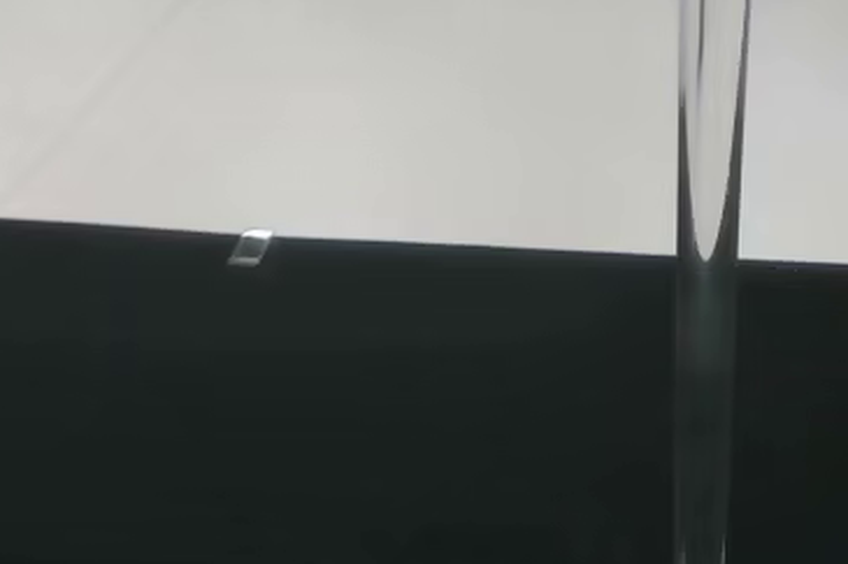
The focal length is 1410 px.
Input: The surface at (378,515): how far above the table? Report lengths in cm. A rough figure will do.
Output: 0 cm
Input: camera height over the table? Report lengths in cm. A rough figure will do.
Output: 38 cm
